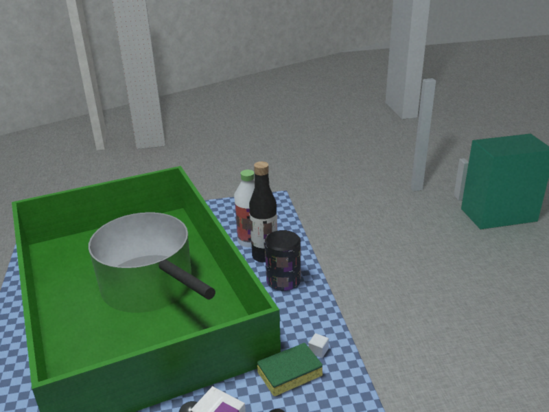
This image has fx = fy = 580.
Relative to the camera, the pot at [141, 249] is deeper than the cube at [319, 345] by 0.9 feet.
The depth of the bottle at [261, 211] is 4.0 feet.
Of the can at [283, 260] and the surface at [474, 288], the shallower in depth is the can at [283, 260].
The distance between the lens and the surface at [195, 255] is 4.3 feet.
In camera coordinates, the surface at [416, 313] has a depth of 7.9 feet.
Weighing the surface at [143, 328] against the surface at [55, 208] for camera distance, the nearer is the surface at [143, 328].
The depth of the surface at [97, 393] is 3.0 feet.
